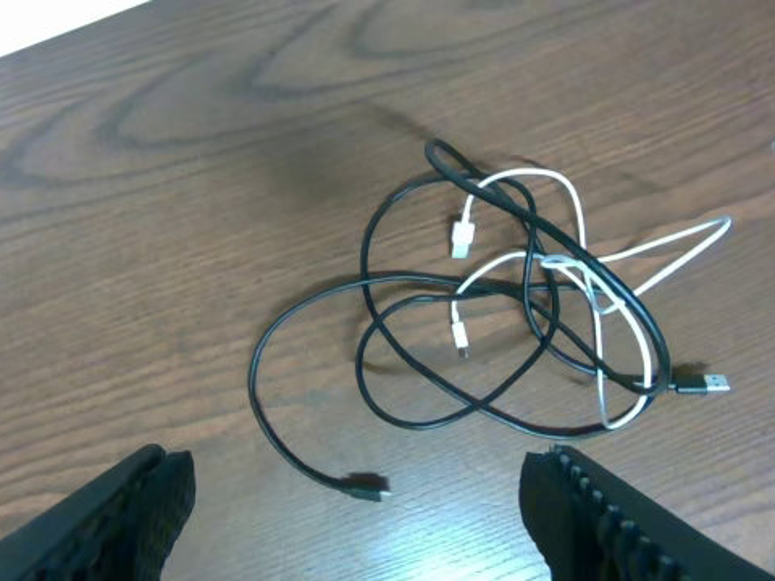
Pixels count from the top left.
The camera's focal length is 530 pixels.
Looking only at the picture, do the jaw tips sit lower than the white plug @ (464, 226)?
Yes.
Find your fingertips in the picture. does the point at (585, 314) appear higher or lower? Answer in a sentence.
The point at (585, 314) is higher in the picture.
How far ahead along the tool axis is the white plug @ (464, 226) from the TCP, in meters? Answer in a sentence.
The white plug @ (464, 226) lies ahead of the gripper tips, along the gripper axis, by 0.282 m.
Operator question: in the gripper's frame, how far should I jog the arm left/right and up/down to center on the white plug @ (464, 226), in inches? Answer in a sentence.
The in-plane displacement from the gripper axis to the white plug @ (464, 226) amounts to 2.9 in to the right and 2.0 in down.
